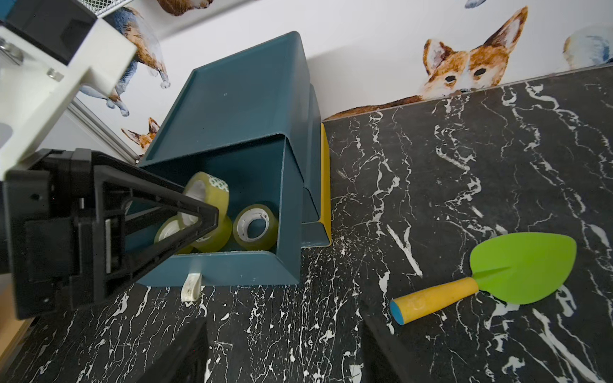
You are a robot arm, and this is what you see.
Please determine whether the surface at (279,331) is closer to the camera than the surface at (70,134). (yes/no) yes
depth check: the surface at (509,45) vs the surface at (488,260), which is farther the surface at (509,45)
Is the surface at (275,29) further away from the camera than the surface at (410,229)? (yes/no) yes
